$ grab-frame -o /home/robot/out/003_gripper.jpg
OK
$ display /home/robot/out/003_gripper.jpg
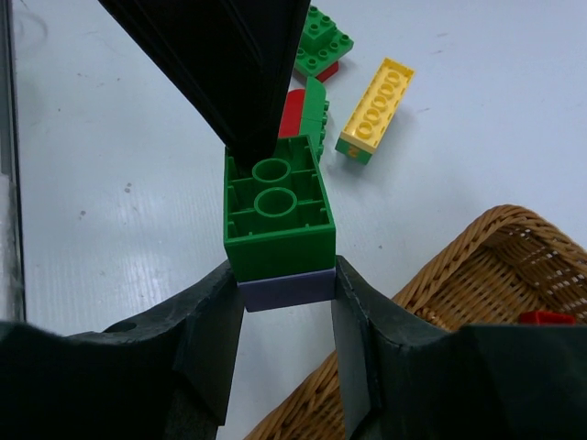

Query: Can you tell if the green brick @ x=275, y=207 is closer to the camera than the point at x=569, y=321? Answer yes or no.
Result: Yes.
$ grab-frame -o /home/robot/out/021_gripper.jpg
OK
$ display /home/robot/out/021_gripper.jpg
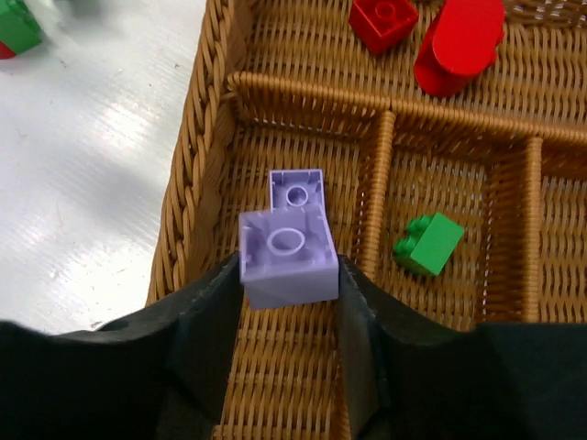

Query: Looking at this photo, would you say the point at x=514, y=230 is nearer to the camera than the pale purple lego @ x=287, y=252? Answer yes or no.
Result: No.
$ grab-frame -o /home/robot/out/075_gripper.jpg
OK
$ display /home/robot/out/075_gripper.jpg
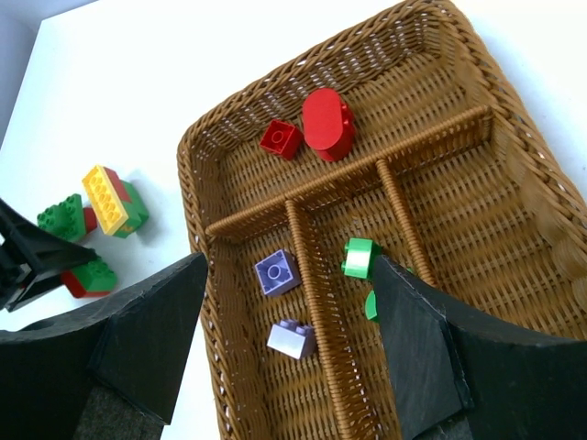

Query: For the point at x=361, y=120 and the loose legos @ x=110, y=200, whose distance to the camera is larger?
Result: The loose legos @ x=110, y=200.
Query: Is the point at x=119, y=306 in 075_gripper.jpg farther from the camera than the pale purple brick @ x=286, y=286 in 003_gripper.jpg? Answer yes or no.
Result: No.
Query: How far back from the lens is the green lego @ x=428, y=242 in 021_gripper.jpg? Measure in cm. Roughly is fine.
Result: About 20 cm.
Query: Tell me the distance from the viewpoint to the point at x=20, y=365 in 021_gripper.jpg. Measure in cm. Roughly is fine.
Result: About 4 cm.
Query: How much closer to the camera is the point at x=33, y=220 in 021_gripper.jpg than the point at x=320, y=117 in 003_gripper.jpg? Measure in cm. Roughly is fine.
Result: 9 cm.
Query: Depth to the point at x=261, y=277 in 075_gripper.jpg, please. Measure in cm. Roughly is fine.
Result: About 33 cm.
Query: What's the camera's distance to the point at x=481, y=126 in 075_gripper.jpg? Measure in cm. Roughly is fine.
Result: About 28 cm.
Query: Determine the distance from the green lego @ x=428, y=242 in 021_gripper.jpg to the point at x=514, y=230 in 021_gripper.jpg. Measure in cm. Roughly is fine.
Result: About 5 cm.
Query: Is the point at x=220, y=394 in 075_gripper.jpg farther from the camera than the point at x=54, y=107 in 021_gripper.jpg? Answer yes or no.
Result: Yes.
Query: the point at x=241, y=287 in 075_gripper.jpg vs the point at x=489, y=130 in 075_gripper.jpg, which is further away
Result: The point at x=241, y=287 in 075_gripper.jpg.
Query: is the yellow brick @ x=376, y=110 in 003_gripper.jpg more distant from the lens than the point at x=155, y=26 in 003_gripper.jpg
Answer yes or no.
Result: Yes.
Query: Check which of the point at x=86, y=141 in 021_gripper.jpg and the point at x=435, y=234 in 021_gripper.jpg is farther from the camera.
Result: The point at x=86, y=141 in 021_gripper.jpg.
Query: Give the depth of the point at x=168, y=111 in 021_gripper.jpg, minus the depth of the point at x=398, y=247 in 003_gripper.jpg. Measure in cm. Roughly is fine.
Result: -7 cm.
